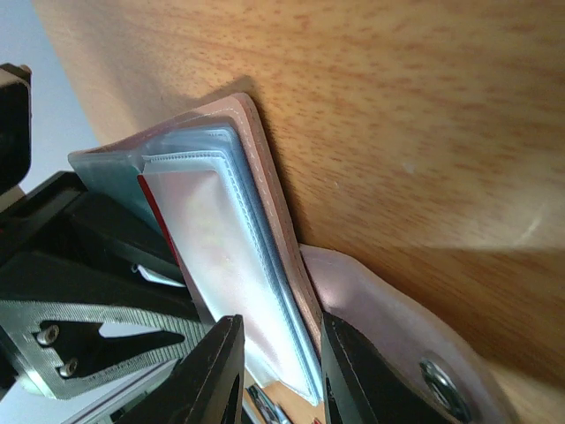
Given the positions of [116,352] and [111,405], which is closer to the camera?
[116,352]

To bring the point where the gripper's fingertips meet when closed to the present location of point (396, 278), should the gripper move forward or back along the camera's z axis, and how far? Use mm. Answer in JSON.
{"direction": "back", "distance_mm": 30}

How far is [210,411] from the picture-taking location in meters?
0.06

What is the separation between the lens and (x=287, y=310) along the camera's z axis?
96 millimetres

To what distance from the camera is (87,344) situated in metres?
0.14

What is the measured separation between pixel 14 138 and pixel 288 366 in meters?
0.12

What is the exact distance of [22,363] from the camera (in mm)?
128

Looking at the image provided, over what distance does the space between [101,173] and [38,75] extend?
0.42 metres

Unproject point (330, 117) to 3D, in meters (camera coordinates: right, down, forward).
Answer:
(0.009, -0.016, 0.060)

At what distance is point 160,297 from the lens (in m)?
0.13

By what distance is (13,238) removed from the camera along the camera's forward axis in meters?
0.13

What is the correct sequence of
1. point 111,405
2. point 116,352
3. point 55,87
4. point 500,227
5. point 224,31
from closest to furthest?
point 500,227 < point 224,31 < point 116,352 < point 55,87 < point 111,405

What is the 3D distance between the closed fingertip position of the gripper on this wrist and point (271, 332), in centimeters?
1.4

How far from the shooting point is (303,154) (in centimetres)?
7.2

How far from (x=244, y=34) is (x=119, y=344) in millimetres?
134

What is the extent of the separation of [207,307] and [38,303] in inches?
2.15

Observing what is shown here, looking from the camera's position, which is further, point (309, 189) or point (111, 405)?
point (111, 405)

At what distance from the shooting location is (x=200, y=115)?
8.9 cm

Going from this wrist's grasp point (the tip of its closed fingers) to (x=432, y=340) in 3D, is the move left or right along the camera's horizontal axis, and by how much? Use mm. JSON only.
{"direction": "right", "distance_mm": 26}

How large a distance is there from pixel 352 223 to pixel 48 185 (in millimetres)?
155

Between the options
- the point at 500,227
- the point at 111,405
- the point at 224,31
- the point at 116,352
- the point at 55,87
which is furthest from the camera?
the point at 111,405

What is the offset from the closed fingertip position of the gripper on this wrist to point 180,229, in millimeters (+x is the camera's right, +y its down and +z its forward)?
(-35, -27, 25)

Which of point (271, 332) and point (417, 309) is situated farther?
point (271, 332)

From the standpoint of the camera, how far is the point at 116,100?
22.2 centimetres

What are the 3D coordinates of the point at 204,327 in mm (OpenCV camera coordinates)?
(-28, 44, 128)

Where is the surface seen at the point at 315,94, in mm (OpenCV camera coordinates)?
(6, -20, 61)
